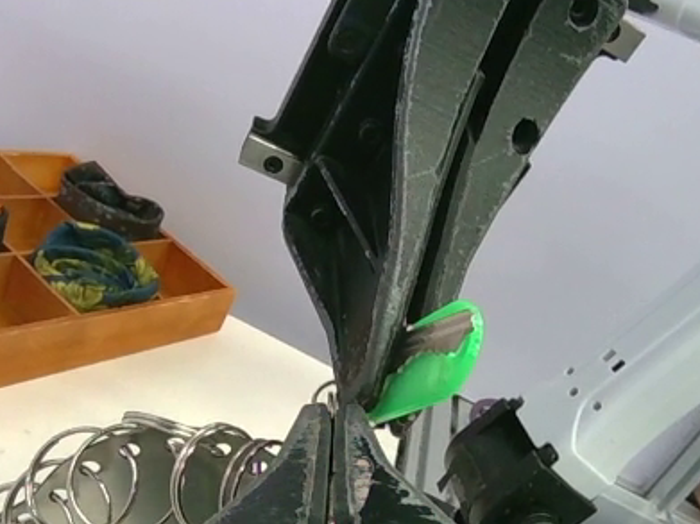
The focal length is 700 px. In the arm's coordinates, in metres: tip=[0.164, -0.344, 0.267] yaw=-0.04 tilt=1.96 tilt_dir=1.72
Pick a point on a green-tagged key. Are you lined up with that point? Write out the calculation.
Green-tagged key: pixel (426, 371)
Spot straight below the gripper: below the picture
Offset right in the picture ≈ 0.013 m
Offset up in the picture ≈ 0.002 m
Picture right, in the arm's axes = (cos(yaw), sin(yaw)) = (cos(-0.04), sin(-0.04)) = (0.999, -0.040)
Picture up, in the arm's axes = (-sin(yaw), cos(yaw)) = (0.040, 0.999)
Move = offset right × picture right + offset up × picture up = 0.013 × (0.999, -0.040) + 0.002 × (0.040, 0.999) = (0.013, 0.001) m
Goal = tip + move = (0.164, -0.344) + (0.013, 0.001) = (0.177, -0.343) m
Length of the move = √(0.013² + 0.001²) = 0.013 m
Lined up (within 0.02 m)? 0.013 < 0.02, so yes
